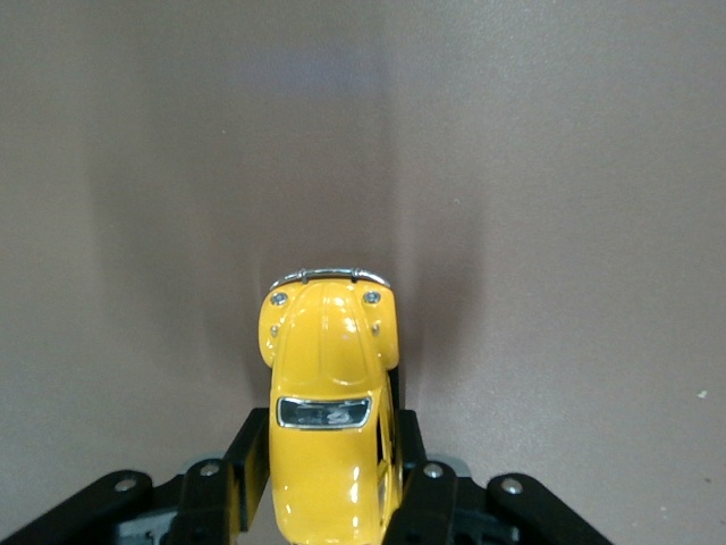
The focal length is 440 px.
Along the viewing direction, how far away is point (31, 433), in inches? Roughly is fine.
7in
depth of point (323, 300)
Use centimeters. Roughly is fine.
14cm
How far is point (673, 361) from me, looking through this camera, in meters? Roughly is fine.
0.15m
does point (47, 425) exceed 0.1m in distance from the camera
yes
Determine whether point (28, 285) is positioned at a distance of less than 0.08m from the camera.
no
